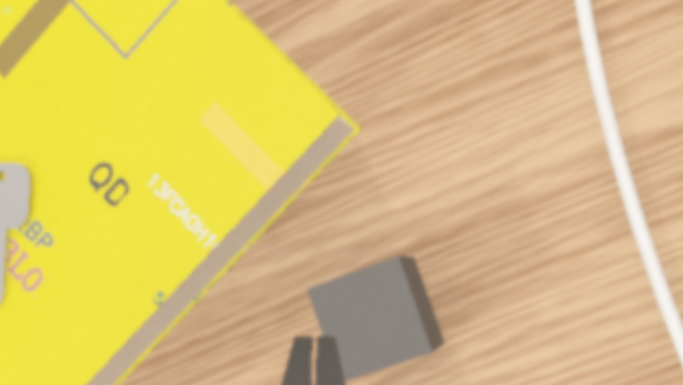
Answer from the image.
The depth of the key @ [1, 212] is 33 centimetres.
The block @ [377, 316] sits 29 centimetres from the camera.
The point at [225, 203] sits 31 centimetres from the camera.
Seen from the camera, the book @ [105, 244] lies at a depth of 32 centimetres.
